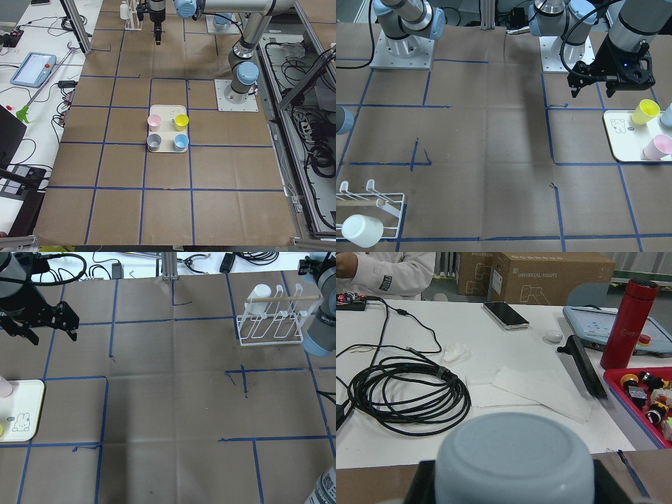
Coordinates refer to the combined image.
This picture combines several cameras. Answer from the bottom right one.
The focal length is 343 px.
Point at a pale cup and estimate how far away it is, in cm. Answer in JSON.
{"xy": [515, 464], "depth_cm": 11.4}
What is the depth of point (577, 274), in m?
2.684
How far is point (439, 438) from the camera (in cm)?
59.0
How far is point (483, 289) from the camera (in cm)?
302.9
